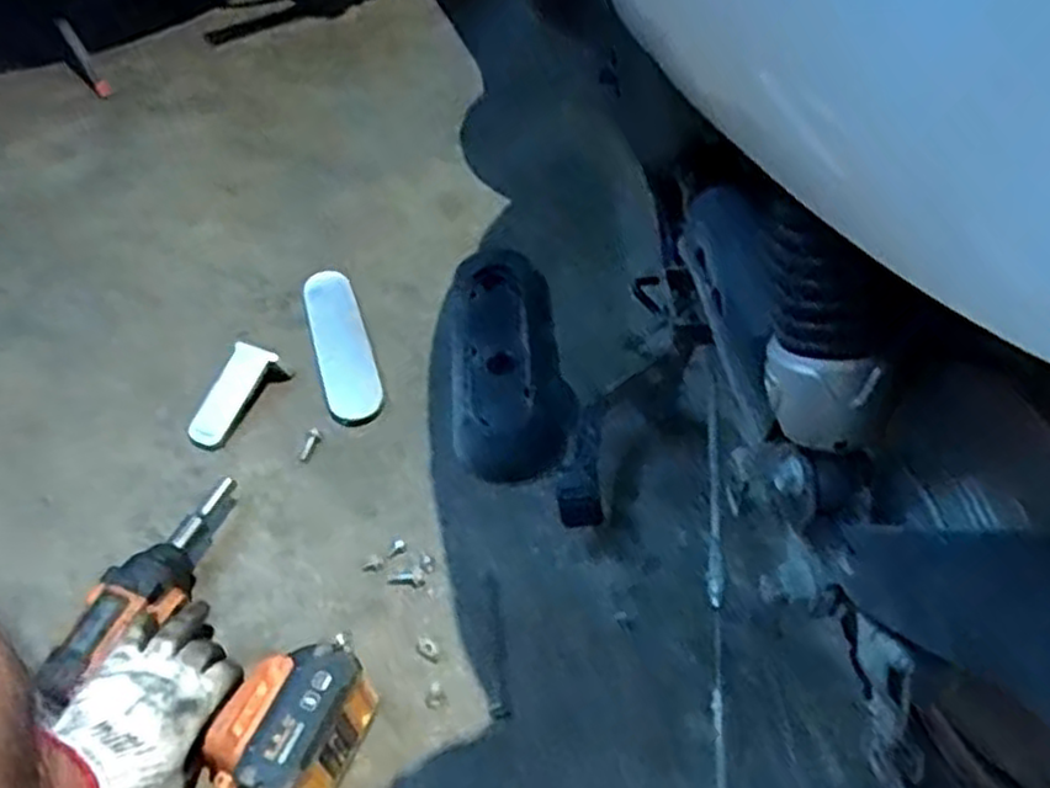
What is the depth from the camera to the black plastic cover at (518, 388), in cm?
82.8
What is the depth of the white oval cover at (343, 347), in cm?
87.9
